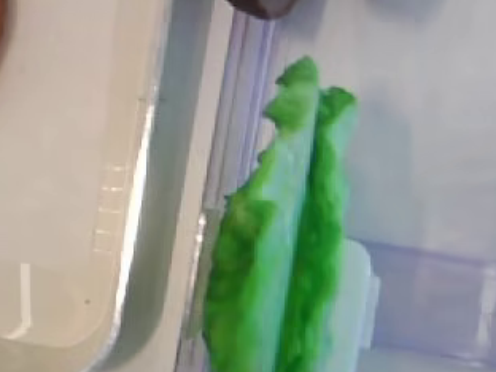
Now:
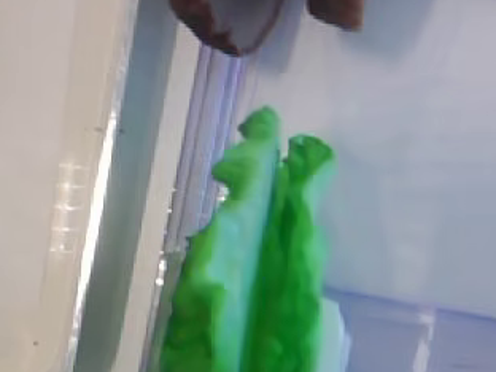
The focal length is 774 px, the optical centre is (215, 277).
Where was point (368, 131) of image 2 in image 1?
[396, 91]
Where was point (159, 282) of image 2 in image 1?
[200, 238]
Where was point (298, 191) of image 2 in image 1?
[322, 132]
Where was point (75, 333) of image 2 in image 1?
[124, 287]
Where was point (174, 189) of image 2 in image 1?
[212, 154]
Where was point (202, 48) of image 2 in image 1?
[236, 16]
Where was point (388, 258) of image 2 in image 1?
[418, 212]
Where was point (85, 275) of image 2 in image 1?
[131, 235]
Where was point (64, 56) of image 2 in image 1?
[108, 32]
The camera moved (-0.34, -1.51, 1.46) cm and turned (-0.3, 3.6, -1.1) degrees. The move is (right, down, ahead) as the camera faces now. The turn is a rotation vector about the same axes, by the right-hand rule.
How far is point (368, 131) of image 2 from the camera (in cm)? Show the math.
Match in image 1: (396, 91)
Lens distortion: small
With the camera's turn undone = (396, 91) rotated by (0.3, -3.6, 1.1) degrees = (349, 92)
Parallax in y = 92 - 131 = -39 px
Pixels from centre = 92 - 277 = -185 px
Depth = (focal length · move down - pixels from centre · move ahead) / parallax = (774 · (-1.51) - (-185) · 1.46) / (-39) = (-1168.74 - (-270.1)) / (-39) = -898.64 / (-39) = 23.0 cm
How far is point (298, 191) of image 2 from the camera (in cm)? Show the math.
Match in image 1: (322, 132)
Lens distortion: small
With the camera's turn undone = (322, 132) rotated by (0.3, -3.6, 1.1) degrees = (276, 130)
Parallax in y = 130 - 191 = -61 px
Pixels from centre = 130 - 277 = -147 px
Depth = (focal length · move down - pixels from centre · move ahead) / parallax = (774 · (-1.51) - (-147) · 1.46) / (-61) = (-1168.74 - (-214.62)) / (-61) = -954.12 / (-61) = 15.6 cm
